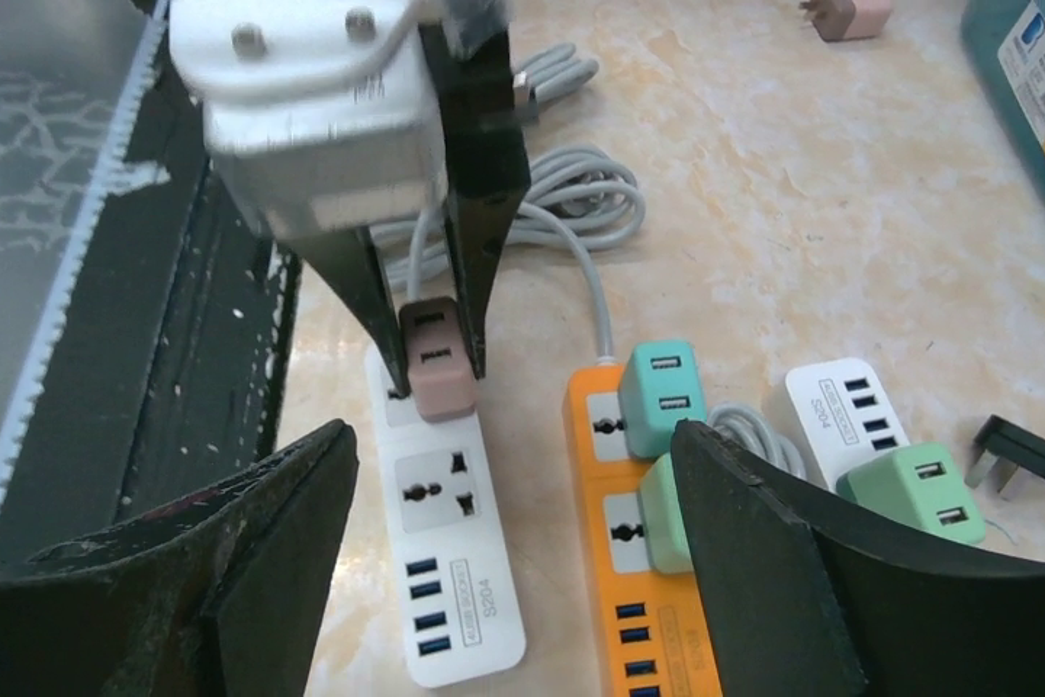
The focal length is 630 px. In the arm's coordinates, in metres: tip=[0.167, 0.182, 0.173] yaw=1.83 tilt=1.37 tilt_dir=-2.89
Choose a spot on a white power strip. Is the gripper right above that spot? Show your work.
White power strip: pixel (440, 507)
Where the gripper would land: (502, 550)
Gap right in the image ≈ -0.027 m
Gap up in the image ≈ 0.018 m
Image right, in the arm's axes = (cos(yaw), sin(yaw)) = (cos(1.83), sin(1.83)) = (-0.256, 0.967)
Image up, in the arm's axes = (-sin(yaw), cos(yaw)) = (-0.967, -0.256)
Move = gap right * image right + gap up * image up = -0.027 * (-0.256, 0.967) + 0.018 * (-0.967, -0.256) = (-0.010, -0.031) m
Target = tip + move = (0.167, 0.182) + (-0.010, -0.031) = (0.157, 0.151) m
Distance to move = sqrt((-0.010)^2 + (-0.031)^2) = 0.033 m
Lined up (within 0.02 m)? 0.033 >= 0.02, so no
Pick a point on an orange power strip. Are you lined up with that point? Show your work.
Orange power strip: pixel (653, 645)
Where the gripper would land: (502, 550)
Gap right in the image ≈ 0.062 m
Gap up in the image ≈ -0.036 m
Image right, in the arm's axes = (cos(yaw), sin(yaw)) = (cos(1.83), sin(1.83)) = (-0.256, 0.967)
Image up, in the arm's axes = (-sin(yaw), cos(yaw)) = (-0.967, -0.256)
Move = gap right * image right + gap up * image up = 0.062 * (-0.256, 0.967) + (-0.036) * (-0.967, -0.256) = (0.019, 0.069) m
Target = tip + move = (0.167, 0.182) + (0.019, 0.069) = (0.186, 0.251) m
Distance to move = sqrt(0.019^2 + 0.069^2) = 0.072 m
Lined up (within 0.02 m)? 0.072 >= 0.02, so no
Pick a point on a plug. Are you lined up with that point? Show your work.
Plug: pixel (658, 388)
Where the gripper would land: (502, 550)
Gap right in the image ≈ 0.060 m
Gap up in the image ≈ 0.055 m
Image right, in the arm's axes = (cos(yaw), sin(yaw)) = (cos(1.83), sin(1.83)) = (-0.256, 0.967)
Image up, in the arm's axes = (-sin(yaw), cos(yaw)) = (-0.967, -0.256)
Move = gap right * image right + gap up * image up = 0.060 * (-0.256, 0.967) + 0.055 * (-0.967, -0.256) = (-0.069, 0.044) m
Target = tip + move = (0.167, 0.182) + (-0.069, 0.044) = (0.098, 0.226) m
Distance to move = sqrt((-0.069)^2 + 0.044^2) = 0.082 m
Lined up (within 0.02 m)? 0.082 >= 0.02, so no
